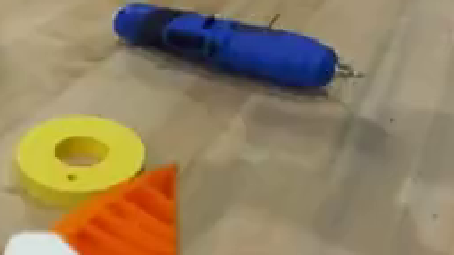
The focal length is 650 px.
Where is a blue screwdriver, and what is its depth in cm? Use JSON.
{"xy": [280, 57], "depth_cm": 54.8}
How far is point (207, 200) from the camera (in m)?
0.438
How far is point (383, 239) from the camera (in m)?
0.418
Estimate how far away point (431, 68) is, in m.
0.614
